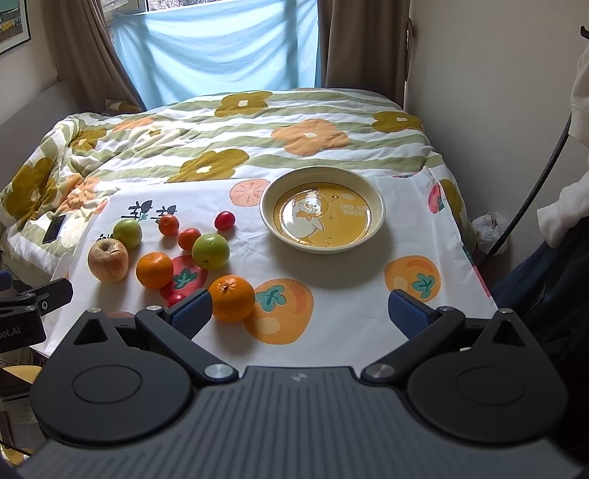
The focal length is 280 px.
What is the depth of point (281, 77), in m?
1.547
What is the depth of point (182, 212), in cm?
47.8
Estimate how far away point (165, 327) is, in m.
0.075
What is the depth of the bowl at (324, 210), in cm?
44.4
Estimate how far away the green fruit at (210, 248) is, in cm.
39.7
